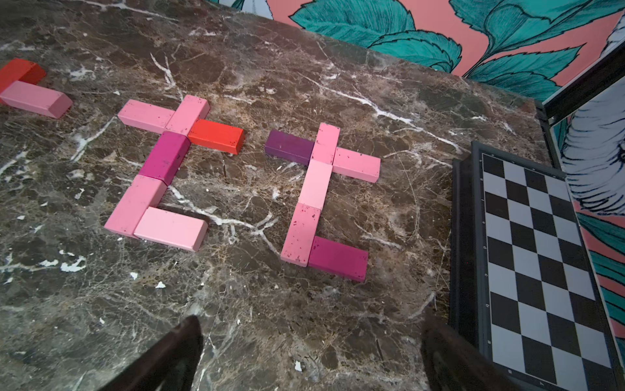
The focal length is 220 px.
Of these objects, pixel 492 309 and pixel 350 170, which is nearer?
pixel 492 309

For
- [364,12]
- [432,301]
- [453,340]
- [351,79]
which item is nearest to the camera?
[453,340]

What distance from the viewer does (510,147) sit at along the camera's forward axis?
348 mm

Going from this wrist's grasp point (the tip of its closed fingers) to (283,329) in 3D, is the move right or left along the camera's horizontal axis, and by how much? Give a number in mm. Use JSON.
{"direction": "left", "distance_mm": 26}

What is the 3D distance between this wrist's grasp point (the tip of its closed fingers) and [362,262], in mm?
146

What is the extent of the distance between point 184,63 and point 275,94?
149 millimetres

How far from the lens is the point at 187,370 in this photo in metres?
0.084

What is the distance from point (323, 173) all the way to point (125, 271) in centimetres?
22.6

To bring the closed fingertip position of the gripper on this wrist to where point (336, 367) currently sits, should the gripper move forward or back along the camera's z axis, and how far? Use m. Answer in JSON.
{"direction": "forward", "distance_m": 0.108}

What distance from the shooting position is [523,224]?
0.810 feet

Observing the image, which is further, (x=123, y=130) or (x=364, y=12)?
(x=364, y=12)

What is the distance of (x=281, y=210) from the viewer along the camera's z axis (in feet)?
0.849

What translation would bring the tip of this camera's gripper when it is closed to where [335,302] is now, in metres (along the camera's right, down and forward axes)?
(0.025, 0.046, 0.130)

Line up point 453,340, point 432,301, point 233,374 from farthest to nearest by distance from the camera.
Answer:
point 432,301 > point 233,374 > point 453,340

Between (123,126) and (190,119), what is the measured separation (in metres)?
0.087

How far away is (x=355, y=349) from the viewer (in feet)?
0.690

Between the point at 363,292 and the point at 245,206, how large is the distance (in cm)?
15.8

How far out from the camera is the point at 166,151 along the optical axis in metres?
0.256

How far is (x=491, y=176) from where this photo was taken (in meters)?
0.270

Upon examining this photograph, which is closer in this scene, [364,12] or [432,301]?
[432,301]

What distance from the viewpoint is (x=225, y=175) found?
0.269 metres

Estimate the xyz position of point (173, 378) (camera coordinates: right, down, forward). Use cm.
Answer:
(-4.8, 5.8, 7.6)

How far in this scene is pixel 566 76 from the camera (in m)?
0.399

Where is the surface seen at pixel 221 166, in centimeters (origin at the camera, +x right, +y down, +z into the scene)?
(-10.9, -4.0, 27.3)

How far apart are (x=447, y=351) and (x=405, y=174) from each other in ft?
0.836

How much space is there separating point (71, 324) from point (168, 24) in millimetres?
419

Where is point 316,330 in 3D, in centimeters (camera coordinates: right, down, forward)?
(0.6, 11.7, 21.3)
